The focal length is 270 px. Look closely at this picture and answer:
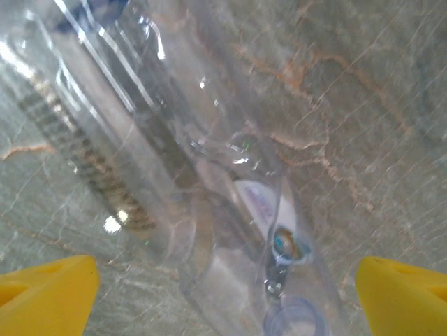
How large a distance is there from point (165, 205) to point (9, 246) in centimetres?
7.0

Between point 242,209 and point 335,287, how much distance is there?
3.59 inches

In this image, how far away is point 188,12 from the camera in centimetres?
9.6

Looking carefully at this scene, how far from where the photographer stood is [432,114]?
0.430 feet

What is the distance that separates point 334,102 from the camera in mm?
119

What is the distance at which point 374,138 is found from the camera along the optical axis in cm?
13.1

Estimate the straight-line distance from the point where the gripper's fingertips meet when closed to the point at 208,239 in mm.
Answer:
46

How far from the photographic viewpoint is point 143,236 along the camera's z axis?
13.0 centimetres

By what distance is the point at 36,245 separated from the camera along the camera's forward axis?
0.122 metres

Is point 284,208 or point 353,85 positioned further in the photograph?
point 284,208

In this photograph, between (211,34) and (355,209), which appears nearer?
(211,34)

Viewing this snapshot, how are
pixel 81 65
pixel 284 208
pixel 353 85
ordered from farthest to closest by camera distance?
pixel 284 208 > pixel 353 85 > pixel 81 65

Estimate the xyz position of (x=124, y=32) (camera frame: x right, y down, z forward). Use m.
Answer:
(-0.036, -0.046, 0.094)

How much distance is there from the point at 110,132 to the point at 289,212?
9.3 centimetres

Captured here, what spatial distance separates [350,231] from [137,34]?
144 mm

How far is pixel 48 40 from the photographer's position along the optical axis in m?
0.091

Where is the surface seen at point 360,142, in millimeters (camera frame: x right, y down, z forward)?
(65, -11, 130)

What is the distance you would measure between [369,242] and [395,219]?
19 millimetres

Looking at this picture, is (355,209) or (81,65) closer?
(81,65)

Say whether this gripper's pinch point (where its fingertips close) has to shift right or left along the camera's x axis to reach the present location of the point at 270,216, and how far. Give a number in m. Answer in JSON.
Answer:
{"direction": "right", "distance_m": 0.022}

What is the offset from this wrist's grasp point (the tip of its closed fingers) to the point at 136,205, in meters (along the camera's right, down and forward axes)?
(-0.041, -0.017, 0.029)

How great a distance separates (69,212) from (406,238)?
0.609ft

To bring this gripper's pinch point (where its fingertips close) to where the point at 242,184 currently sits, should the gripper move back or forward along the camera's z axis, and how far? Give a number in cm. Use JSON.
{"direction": "forward", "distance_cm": 3.5}

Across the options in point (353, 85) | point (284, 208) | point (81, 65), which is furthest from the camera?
point (284, 208)

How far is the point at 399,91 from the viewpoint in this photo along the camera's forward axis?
0.403 ft

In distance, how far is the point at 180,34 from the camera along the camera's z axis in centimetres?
9.8

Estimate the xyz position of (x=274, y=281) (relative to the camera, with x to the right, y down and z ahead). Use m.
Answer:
(0.028, 0.067, 0.159)
